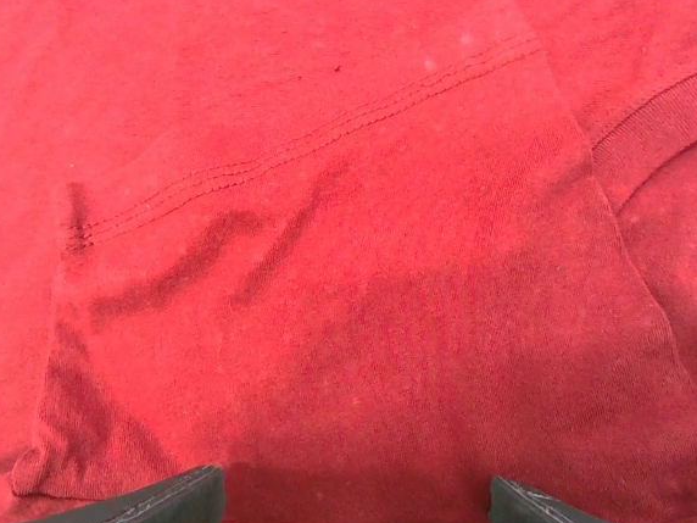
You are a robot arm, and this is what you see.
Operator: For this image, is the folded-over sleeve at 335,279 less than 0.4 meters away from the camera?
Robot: Yes.
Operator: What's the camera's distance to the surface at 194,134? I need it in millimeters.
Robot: Approximately 161 millimeters.
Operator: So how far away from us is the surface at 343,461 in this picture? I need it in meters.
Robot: Approximately 0.139 meters.
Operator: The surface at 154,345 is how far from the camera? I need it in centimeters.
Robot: Approximately 15.5 centimeters.
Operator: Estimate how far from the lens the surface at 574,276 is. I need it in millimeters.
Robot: Approximately 138 millimeters.
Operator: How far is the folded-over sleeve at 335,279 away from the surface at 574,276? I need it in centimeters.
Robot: Approximately 7.1 centimeters.
